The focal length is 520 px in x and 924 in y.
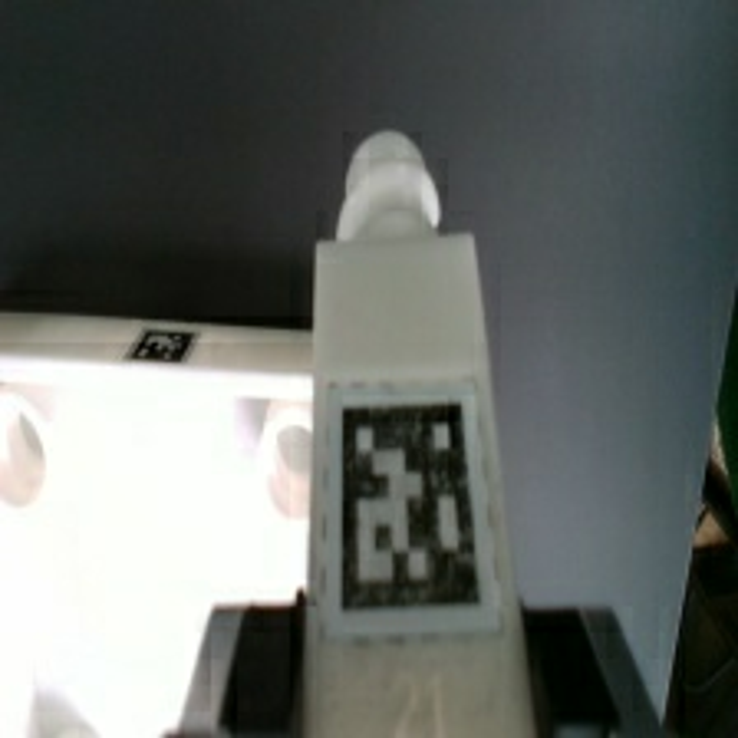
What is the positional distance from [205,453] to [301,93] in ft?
0.33

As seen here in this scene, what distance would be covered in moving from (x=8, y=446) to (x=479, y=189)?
220mm

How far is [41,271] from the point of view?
0.22 metres

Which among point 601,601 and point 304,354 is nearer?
point 304,354

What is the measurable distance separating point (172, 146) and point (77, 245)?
49 mm

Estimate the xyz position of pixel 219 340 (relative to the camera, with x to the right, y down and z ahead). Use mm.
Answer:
(-66, -5, 223)

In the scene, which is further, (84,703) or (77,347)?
(84,703)

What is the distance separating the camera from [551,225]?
9.04 inches

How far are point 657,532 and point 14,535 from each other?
0.31 metres

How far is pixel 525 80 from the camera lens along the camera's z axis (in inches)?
8.57

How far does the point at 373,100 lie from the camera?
0.22 metres

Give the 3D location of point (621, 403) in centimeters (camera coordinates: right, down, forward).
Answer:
(11.7, 1.1, 24.7)

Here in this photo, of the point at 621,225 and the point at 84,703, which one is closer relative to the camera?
the point at 621,225

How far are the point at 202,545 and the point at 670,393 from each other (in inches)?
8.90

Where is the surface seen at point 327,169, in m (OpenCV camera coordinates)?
(-0.020, -0.046, 0.221)

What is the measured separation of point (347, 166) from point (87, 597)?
0.17m

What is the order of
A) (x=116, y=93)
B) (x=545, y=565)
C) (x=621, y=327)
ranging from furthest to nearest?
(x=545, y=565)
(x=621, y=327)
(x=116, y=93)

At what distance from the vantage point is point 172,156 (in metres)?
0.22

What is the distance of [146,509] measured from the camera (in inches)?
9.64

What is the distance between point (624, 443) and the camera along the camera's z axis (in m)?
0.25

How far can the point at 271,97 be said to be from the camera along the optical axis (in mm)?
215

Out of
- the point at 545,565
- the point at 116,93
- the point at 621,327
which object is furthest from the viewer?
the point at 545,565

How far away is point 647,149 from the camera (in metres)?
0.23
